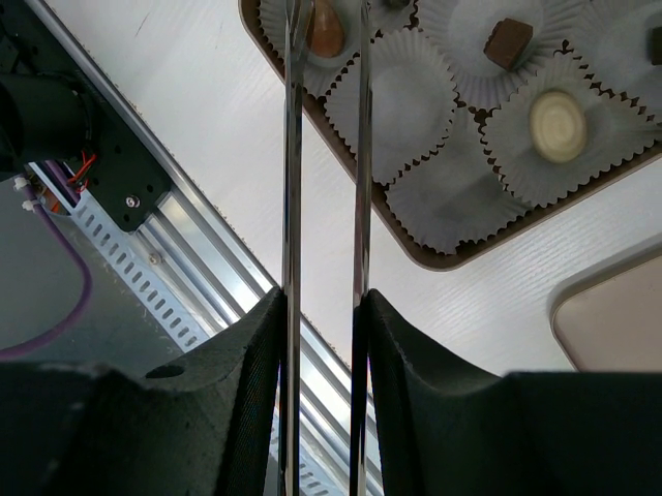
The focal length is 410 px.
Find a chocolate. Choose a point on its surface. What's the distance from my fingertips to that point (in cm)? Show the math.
Where the fingertips would meet: pixel (325, 296), depth ≈ 14.9 cm
Chocolate: pixel (511, 35), depth ≈ 19.6 cm
Ahead = object depth − fingertip depth = 19.6 − 14.9 = 4.7 cm
Right of the fingertips ≈ 9.0 cm
Down from the fingertips ≈ -12.2 cm
Total distance = √(ahead² + right² + down²) = √(4.7² + 9.0² + (-12.2)²) = 15.9 cm
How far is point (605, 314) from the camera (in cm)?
24.4
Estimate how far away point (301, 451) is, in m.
0.369
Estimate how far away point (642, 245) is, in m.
0.226
